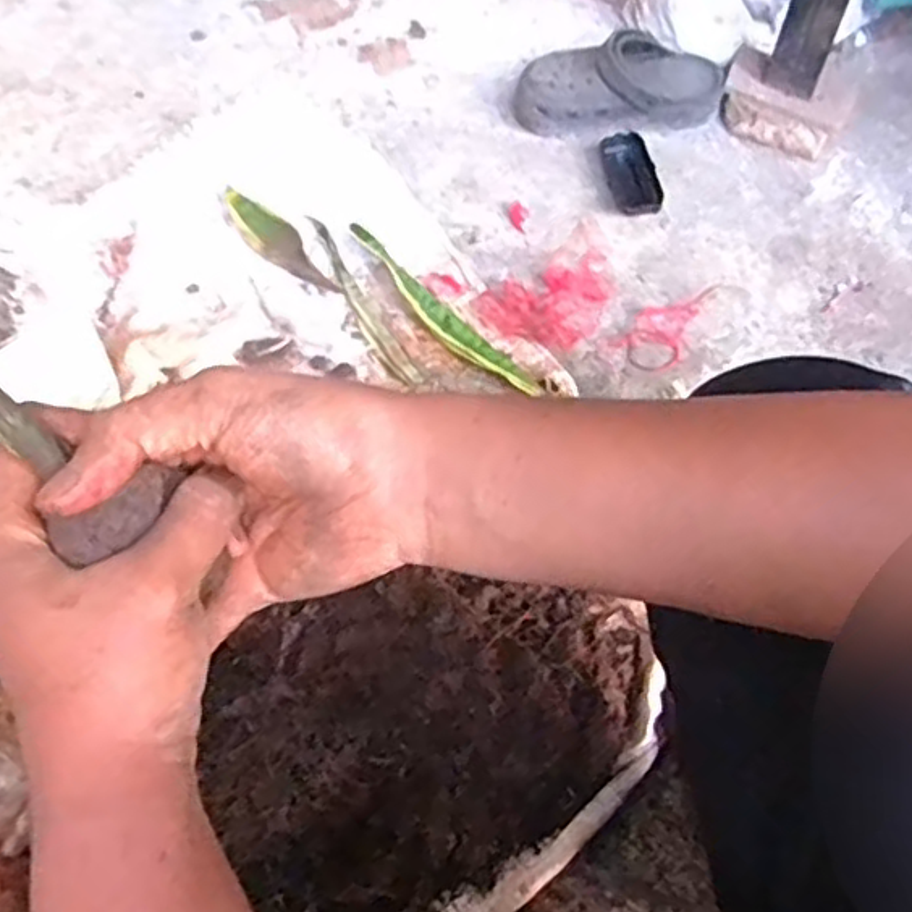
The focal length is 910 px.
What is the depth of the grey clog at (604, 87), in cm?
103.6
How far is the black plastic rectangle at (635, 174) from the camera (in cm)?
102.3
